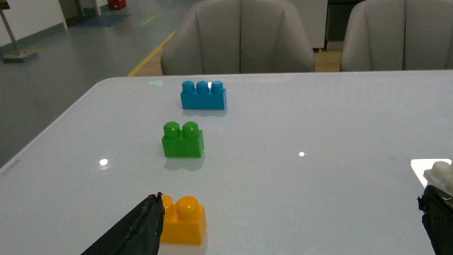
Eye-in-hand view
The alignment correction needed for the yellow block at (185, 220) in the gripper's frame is nine centimetres left and twenty-two centimetres down.
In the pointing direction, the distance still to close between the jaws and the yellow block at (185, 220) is nineteen centimetres.
